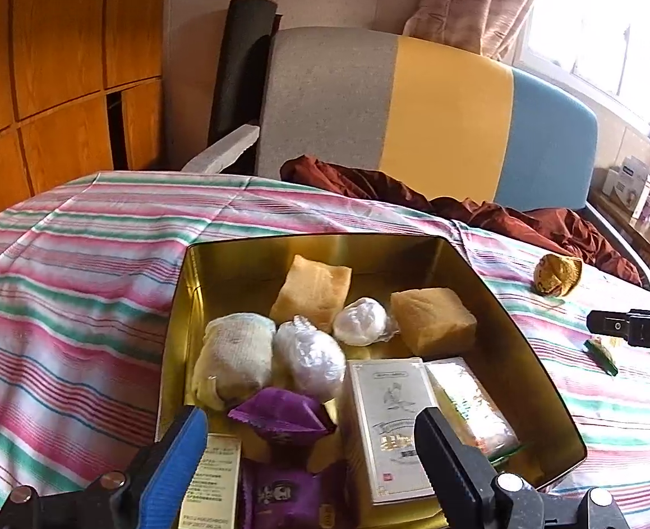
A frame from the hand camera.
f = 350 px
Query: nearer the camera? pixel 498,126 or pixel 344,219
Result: pixel 344,219
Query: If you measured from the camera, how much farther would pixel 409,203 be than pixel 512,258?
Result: around 12.6 cm
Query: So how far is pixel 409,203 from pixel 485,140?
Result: around 55.1 cm
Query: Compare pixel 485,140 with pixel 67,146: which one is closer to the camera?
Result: pixel 67,146
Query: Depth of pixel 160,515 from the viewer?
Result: around 6.0 cm
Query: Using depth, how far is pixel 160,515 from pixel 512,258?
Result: around 53.0 cm
